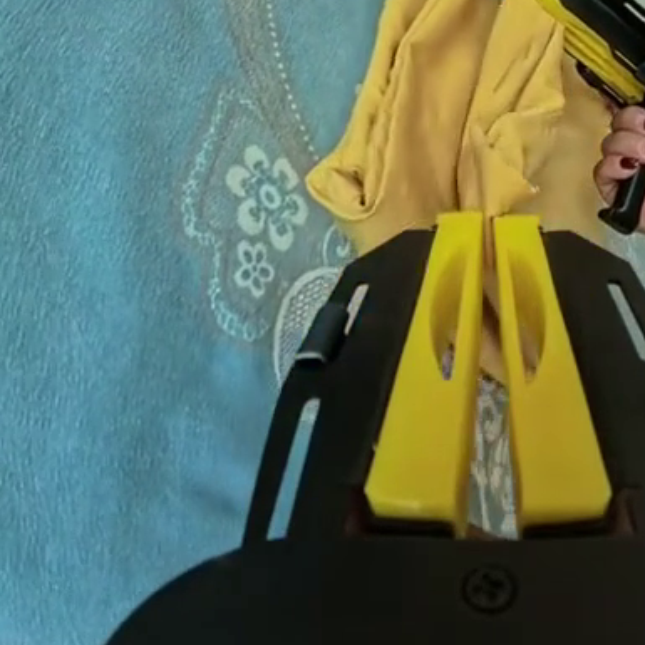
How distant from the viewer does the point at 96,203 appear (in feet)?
0.500

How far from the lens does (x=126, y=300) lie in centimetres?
15.9

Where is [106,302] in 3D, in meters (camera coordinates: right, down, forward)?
(-0.072, -0.004, 0.154)

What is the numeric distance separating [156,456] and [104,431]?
0.066 feet

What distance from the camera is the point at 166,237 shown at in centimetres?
17.0

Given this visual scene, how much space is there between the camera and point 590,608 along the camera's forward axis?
4.5 centimetres

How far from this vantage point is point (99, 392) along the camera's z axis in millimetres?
151

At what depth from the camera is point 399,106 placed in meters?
0.227

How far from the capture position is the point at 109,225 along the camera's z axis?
0.156 meters

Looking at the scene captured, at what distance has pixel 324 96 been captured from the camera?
22.8 cm

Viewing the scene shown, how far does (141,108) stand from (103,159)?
0.085 ft

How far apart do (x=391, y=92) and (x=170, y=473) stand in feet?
0.670

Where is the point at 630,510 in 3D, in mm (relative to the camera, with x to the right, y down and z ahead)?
(41, 29, 56)

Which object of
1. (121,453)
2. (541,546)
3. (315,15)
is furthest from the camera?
(315,15)

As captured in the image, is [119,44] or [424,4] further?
[424,4]

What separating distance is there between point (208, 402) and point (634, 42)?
29.7 cm

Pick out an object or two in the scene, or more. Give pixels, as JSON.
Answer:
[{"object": "yellow t-shirt", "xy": [466, 86]}, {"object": "blue bedspread", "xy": [12, 119]}]

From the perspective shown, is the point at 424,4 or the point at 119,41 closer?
the point at 119,41
